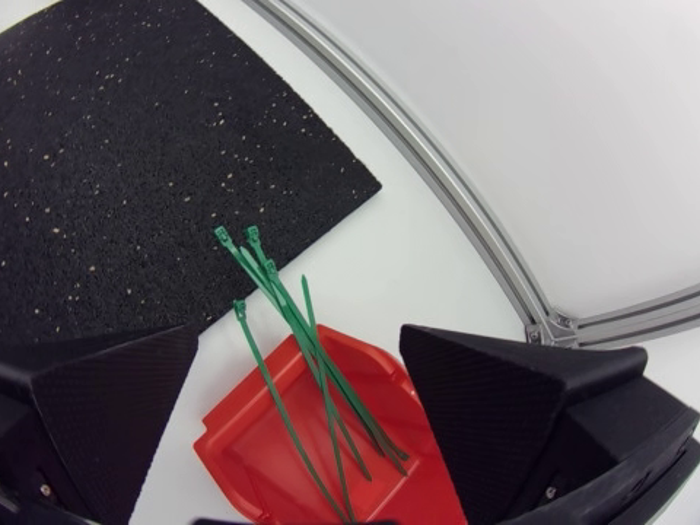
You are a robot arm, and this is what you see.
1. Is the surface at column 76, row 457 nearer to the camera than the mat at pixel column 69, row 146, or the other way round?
The surface at column 76, row 457.
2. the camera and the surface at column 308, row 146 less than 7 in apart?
No.
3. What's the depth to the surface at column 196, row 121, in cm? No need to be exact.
32 cm.
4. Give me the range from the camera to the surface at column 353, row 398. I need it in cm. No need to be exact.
27 cm.
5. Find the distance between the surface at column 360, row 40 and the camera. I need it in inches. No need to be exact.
16 in.
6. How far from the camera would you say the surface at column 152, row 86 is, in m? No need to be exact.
0.30 m.
